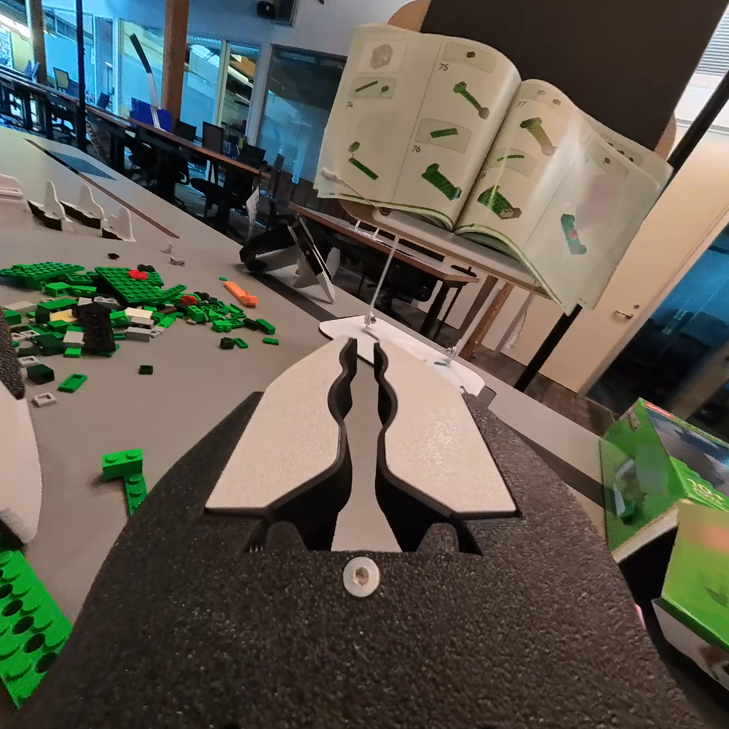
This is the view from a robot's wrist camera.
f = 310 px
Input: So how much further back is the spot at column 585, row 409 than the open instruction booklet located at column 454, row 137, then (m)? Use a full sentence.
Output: The distance from the camera to the spot at column 585, row 409 exceeds that to the open instruction booklet located at column 454, row 137 by 2.642 m.
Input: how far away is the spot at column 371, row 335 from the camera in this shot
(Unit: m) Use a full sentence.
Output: In this image, the depth of the spot at column 371, row 335 is roughly 0.460 m.
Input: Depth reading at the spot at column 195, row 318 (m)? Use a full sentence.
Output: The camera sees the spot at column 195, row 318 at a depth of 0.313 m.
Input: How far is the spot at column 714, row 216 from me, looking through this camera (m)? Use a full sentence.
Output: The spot at column 714, row 216 sits 2.547 m from the camera.
